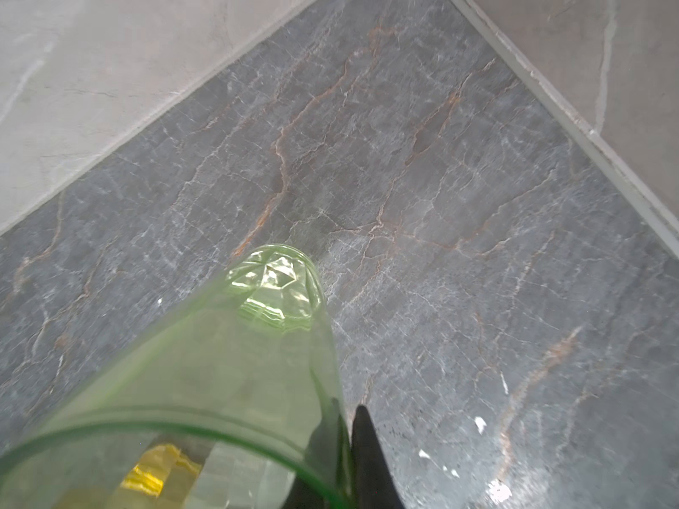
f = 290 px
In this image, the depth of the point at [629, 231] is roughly 8 in.
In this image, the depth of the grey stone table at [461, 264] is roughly 9 in.
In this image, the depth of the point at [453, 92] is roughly 10 in.
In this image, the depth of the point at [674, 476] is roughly 7 in.
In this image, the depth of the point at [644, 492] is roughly 7 in.
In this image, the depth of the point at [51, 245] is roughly 12 in.
